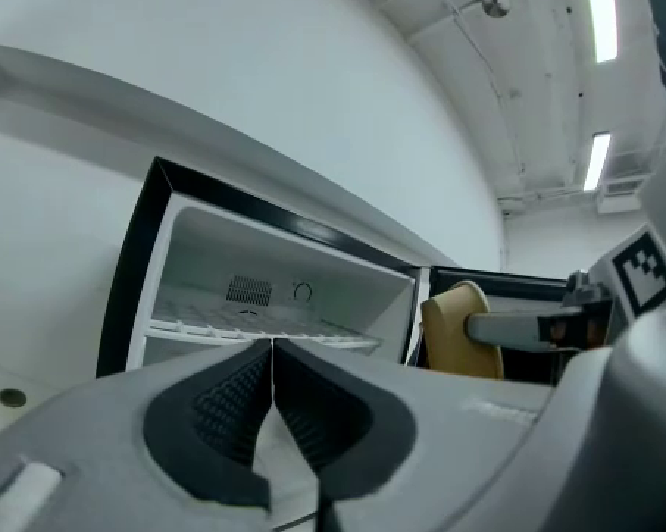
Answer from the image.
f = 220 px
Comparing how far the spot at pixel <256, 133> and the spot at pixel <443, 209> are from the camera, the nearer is the spot at pixel <256, 133>.
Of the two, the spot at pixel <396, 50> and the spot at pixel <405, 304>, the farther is the spot at pixel <396, 50>.
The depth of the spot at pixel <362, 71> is 74.5 centimeters.
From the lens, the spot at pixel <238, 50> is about 37.1 centimeters away.
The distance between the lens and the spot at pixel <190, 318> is 23.7 centimeters.
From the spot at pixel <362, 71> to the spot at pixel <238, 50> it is 59.4 centimeters.
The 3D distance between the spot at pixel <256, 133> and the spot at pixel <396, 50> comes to 134.6 centimeters.
